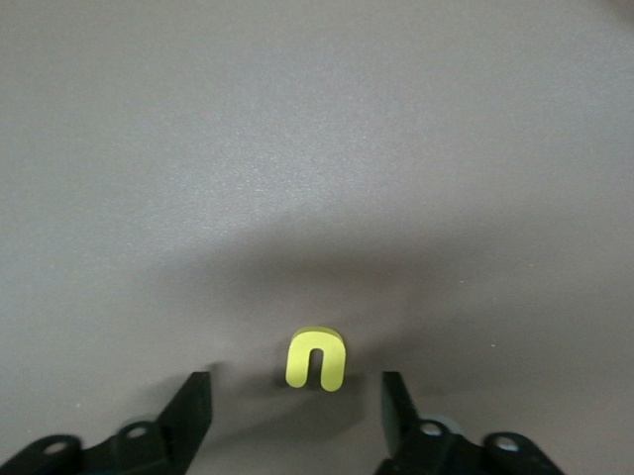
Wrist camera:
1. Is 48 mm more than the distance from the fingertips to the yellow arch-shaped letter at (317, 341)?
yes
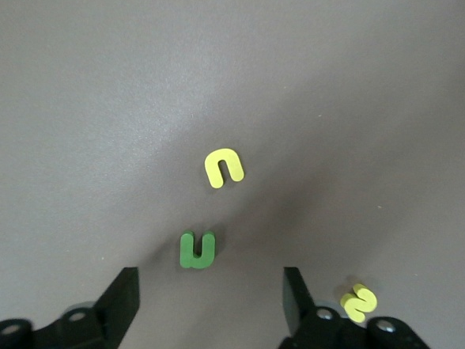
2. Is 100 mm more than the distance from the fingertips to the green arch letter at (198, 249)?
yes
